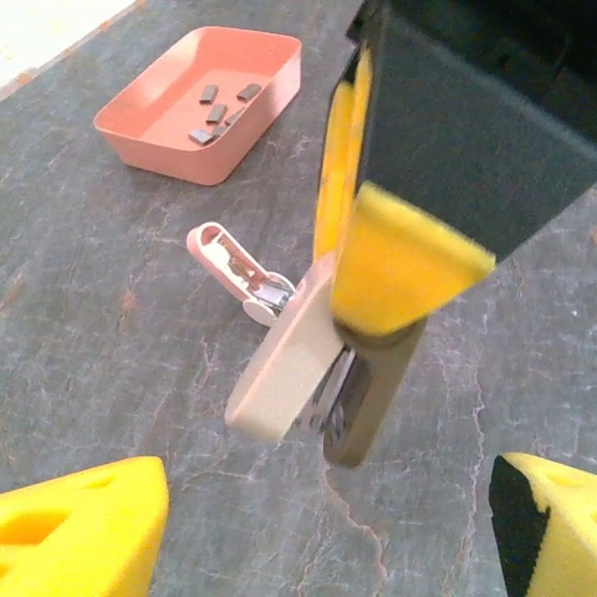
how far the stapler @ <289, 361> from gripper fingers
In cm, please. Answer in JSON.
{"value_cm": 4.3}

